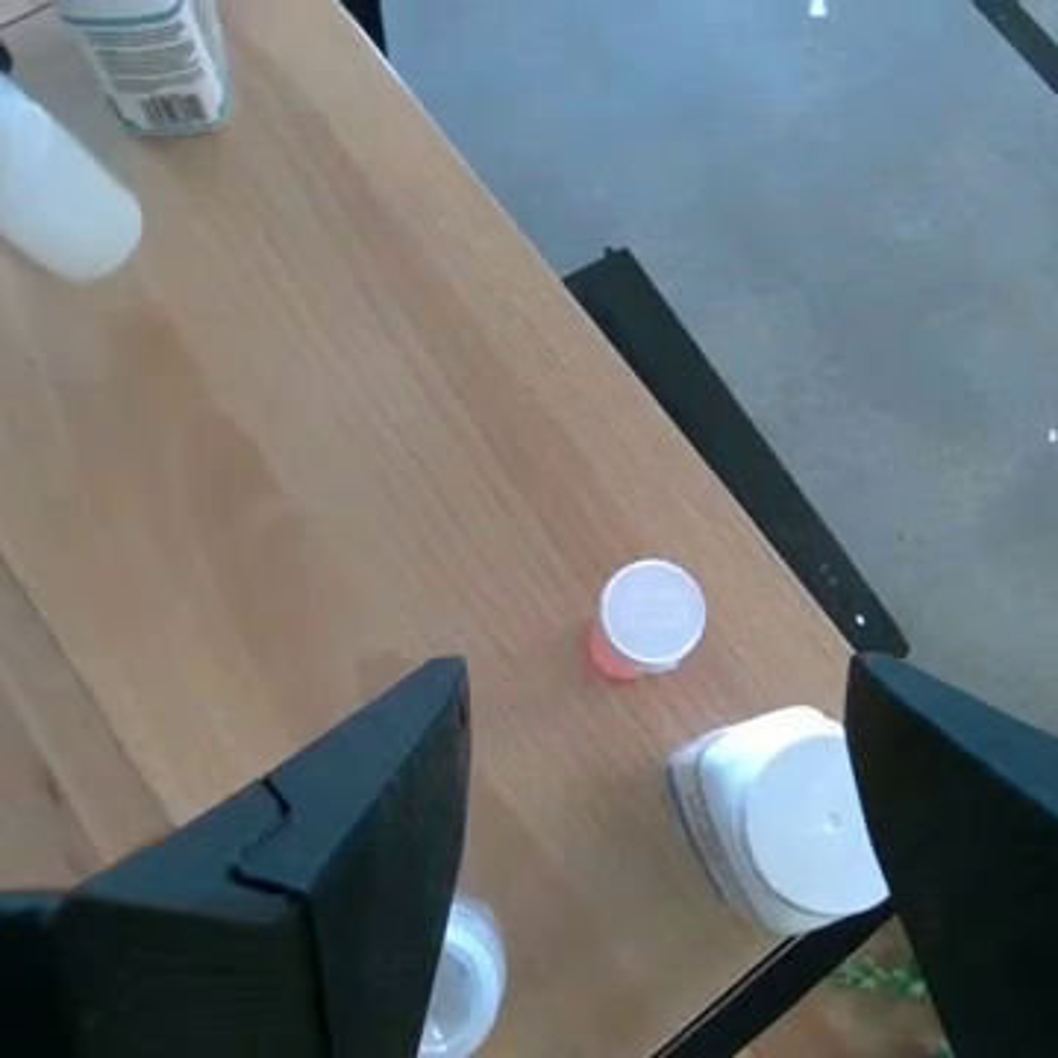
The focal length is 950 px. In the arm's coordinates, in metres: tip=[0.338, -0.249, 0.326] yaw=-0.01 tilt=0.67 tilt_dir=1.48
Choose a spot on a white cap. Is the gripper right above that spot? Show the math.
White cap: at (653, 612)
Going straight down, the gripper lands at: (575, 779)
Gap right in the picture: about 0.016 m
Gap up in the picture: about 0.037 m
Picture right, in the arm's axes = (cos(yaw), sin(yaw)) = (cos(-0.01), sin(-0.01)) = (1.000, -0.010)
Picture up, in the arm's axes = (-sin(yaw), cos(yaw)) = (0.010, 1.000)
Move = gap right * picture right + gap up * picture up = 0.016 * (1.000, -0.010) + 0.037 * (0.010, 1.000) = (0.016, 0.037) m
Target = tip + move = (0.338, -0.249) + (0.016, 0.037) = (0.354, -0.212) m
Distance to move = sqrt(0.016^2 + 0.037^2) = 0.040 m
Lined up (within 0.02 m)? 0.040 >= 0.02, so no
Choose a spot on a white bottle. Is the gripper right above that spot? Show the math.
White bottle: at (24, 177)
Going straight down, the gripper lands at: (575, 779)
Gap right in the picture: about -0.151 m
Gap up in the picture: about 0.146 m
Picture right, in the arm's axes = (cos(yaw), sin(yaw)) = (cos(-0.01), sin(-0.01)) = (1.000, -0.010)
Picture up, in the arm's axes = (-sin(yaw), cos(yaw)) = (0.010, 1.000)
Move = gap right * picture right + gap up * picture up = -0.151 * (1.000, -0.010) + 0.146 * (0.010, 1.000) = (-0.150, 0.148) m
Target = tip + move = (0.338, -0.249) + (-0.150, 0.148) = (0.188, -0.101) m
Distance to move = sqrt((-0.150)^2 + 0.148^2) = 0.211 m
Lined up (within 0.02 m)? 0.211 >= 0.02, so no
